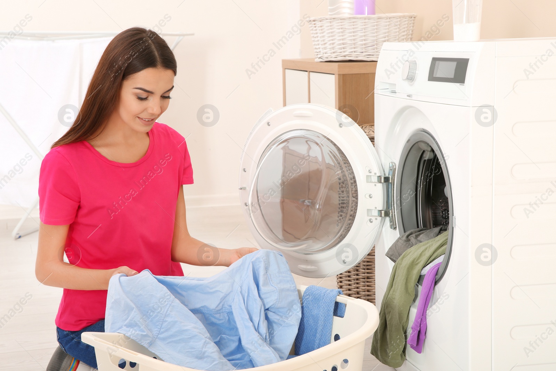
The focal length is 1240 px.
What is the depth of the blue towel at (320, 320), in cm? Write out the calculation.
Edge pixels: (314, 285), (301, 354)
True span ≈ 16.3 cm
Span in the image = √((314 − 301)² + (354 − 285)²) = 70 px
Distance = focal length × true span ÷ span in the image = 1240 × 16.3 ÷ 70 = 288.7 cm
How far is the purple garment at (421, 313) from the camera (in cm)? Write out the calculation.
Edge pixels: (437, 263), (414, 350)
True span ≈ 21.6 cm
Span in the image = √((437 − 414)² + (350 − 263)²) = 90 px
Distance = focal length × true span ÷ span in the image = 1240 × 21.6 ÷ 90 = 297.6 cm
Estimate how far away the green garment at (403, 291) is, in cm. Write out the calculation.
Edge pixels: (445, 231), (393, 367)
True span ≈ 35.4 cm
Span in the image = √((445 − 393)² + (367 − 231)²) = 146 px
Distance = focal length × true span ÷ span in the image = 1240 × 35.4 ÷ 146 = 300.7 cm
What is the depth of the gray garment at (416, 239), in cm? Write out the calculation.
Edge pixels: (389, 258), (444, 225)
True span ≈ 15.9 cm
Span in the image = √((444 − 389)² + (258 − 225)²) = 64 px
Distance = focal length × true span ÷ span in the image = 1240 × 15.9 ÷ 64 = 308.1 cm
